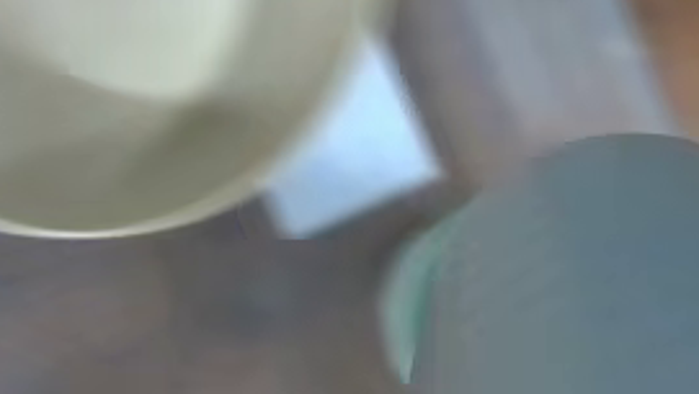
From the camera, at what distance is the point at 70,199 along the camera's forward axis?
30.6 cm

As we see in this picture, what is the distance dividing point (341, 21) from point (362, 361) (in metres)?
0.148

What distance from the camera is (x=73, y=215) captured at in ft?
0.977

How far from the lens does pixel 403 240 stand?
370 mm

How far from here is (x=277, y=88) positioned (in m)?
0.320

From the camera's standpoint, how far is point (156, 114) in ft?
1.106

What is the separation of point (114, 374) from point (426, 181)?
156 millimetres

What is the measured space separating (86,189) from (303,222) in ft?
0.307

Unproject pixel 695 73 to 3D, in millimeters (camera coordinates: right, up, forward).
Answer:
(164, 59, 388)

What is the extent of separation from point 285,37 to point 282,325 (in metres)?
0.123

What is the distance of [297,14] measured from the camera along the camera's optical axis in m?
0.327

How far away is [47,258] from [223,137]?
0.313ft

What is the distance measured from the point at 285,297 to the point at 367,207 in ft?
0.174

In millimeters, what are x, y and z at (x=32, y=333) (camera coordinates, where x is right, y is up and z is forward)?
(-130, -57, 353)

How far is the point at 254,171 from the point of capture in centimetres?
30.1

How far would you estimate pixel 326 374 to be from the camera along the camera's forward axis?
14.42 inches

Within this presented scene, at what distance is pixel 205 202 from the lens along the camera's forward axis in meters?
0.297

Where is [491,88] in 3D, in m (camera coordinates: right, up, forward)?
(0.065, 0.049, 0.376)
